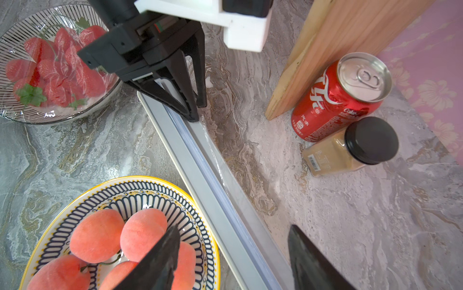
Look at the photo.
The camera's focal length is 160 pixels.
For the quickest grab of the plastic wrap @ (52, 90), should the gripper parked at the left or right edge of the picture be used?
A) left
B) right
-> A) left
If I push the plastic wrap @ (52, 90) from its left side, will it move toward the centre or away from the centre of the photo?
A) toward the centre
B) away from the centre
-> A) toward the centre
